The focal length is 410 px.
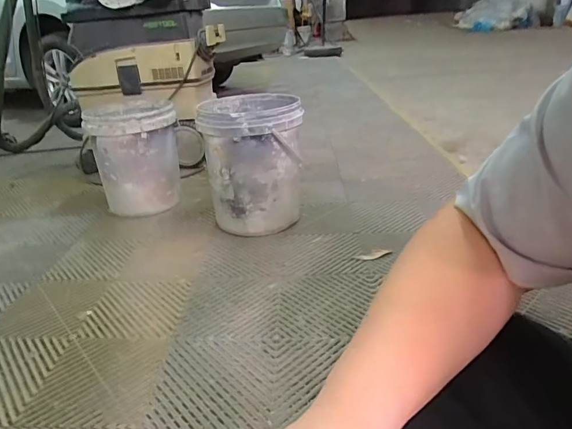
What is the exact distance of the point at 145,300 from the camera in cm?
89.5

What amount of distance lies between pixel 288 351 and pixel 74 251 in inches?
27.21

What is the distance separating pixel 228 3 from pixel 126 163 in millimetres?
1186

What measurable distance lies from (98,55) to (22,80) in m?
1.257

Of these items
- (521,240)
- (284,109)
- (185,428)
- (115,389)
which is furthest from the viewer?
(284,109)

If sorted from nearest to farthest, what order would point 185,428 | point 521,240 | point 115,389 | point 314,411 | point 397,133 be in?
1. point 314,411
2. point 521,240
3. point 185,428
4. point 115,389
5. point 397,133

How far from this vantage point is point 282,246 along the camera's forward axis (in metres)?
1.095

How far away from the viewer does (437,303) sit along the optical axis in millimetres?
315

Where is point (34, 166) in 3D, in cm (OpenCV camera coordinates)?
(-115.1, -22.1, 182.5)

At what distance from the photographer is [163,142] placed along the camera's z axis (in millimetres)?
1237

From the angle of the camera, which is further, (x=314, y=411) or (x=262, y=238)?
(x=262, y=238)

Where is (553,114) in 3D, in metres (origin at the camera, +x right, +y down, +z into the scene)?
(0.171, -0.064, 0.278)

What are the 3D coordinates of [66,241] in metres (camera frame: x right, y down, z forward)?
(-0.620, 0.076, 1.135)

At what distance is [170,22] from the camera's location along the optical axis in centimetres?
134.3

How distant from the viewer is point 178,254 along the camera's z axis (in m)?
1.078

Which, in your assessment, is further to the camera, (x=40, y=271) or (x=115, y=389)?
(x=40, y=271)

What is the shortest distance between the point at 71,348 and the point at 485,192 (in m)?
0.760

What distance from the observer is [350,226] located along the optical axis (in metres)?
1.148

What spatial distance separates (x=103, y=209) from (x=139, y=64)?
52.0 cm

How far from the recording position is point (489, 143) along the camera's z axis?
1.712 meters

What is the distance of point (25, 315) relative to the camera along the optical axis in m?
0.827

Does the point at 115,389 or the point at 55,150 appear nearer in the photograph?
the point at 115,389

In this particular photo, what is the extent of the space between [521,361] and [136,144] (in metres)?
1.068
